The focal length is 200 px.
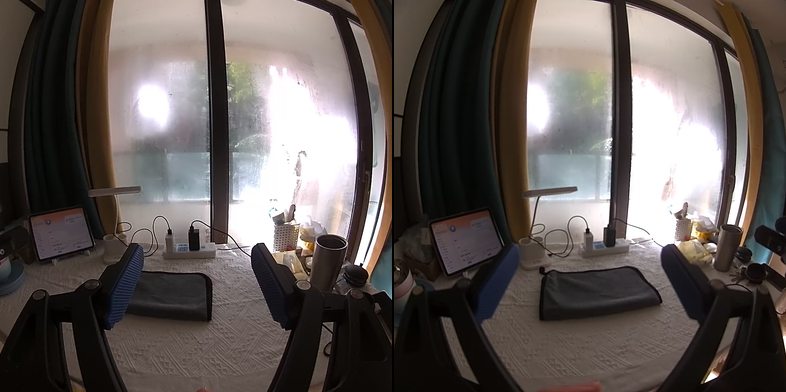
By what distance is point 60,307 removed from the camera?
6.0 centimetres

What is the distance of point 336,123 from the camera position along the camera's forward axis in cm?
76.4

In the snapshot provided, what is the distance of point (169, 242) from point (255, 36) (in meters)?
0.981

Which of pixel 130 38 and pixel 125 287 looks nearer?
pixel 125 287

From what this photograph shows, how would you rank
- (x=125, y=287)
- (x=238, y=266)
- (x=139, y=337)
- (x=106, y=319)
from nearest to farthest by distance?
(x=106, y=319), (x=125, y=287), (x=139, y=337), (x=238, y=266)

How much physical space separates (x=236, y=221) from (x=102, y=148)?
0.629m

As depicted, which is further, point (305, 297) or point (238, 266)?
point (238, 266)

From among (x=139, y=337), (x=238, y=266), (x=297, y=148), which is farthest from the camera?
(x=297, y=148)

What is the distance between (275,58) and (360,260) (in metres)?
1.277

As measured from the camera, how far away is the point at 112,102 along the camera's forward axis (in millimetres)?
762

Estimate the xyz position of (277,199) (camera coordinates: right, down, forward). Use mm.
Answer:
(374, 15, 847)

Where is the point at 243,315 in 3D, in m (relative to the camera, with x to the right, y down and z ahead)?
(0.109, 0.276, 0.387)

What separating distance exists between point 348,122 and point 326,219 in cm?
54.3

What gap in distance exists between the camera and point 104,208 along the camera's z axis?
2.339ft

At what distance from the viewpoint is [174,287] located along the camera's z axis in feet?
1.632

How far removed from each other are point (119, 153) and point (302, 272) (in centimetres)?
82.3

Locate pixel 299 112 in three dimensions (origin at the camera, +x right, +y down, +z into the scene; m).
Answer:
(0.471, -0.378, 0.756)

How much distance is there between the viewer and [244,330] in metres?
0.340

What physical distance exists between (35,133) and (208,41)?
33.44 inches

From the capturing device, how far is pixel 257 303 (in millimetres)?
421

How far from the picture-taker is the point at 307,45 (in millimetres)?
670

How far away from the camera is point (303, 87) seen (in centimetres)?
72.6

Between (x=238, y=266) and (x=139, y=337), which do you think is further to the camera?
(x=238, y=266)
